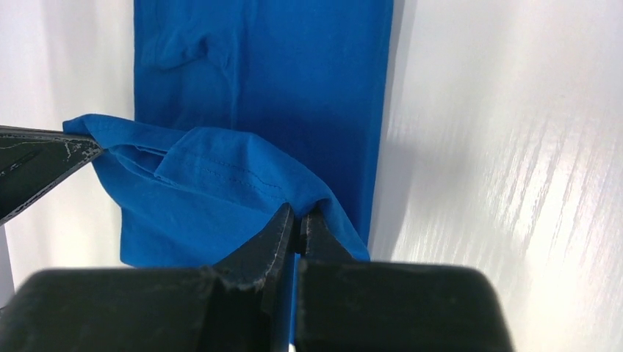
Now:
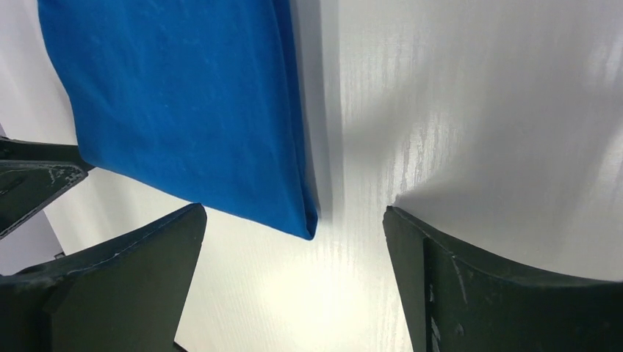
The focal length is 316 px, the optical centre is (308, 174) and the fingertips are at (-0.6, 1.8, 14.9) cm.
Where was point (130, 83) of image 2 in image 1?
[198, 220]
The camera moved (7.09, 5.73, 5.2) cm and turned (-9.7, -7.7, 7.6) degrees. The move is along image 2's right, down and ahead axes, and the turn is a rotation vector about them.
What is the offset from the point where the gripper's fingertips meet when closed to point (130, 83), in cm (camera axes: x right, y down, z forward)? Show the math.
In image 1: (198, 220)
Lens distortion: small
With the camera's turn undone = (198, 220) rotated by (9.7, 7.7, -7.6) degrees = (248, 176)
Disparity in x = 248 - 130 = 118 px
Pixels from centre = 248 - 308 = -60 px
Depth = (focal length · move right - pixels from centre · move ahead) / disparity = (316 · 7.09 - (-60) · 5.2) / 118 = (2240.44 - (-312)) / 118 = 2552.44 / 118 = 21.6 cm
Right of the camera = (x - centre x) · depth / focal length = (130 - 308) · 21.6 / 316 = -12.2 cm
Down from the camera = (y - centre y) · depth / focal length = (83 - 174) · 21.6 / 316 = -6.2 cm
Offset = (right, down, depth) - fingertips = (-12.2, -6.2, 21.6) - (-0.6, 1.8, 14.9) = (-11.6, -8.0, 6.7) cm
Between the fingers? no
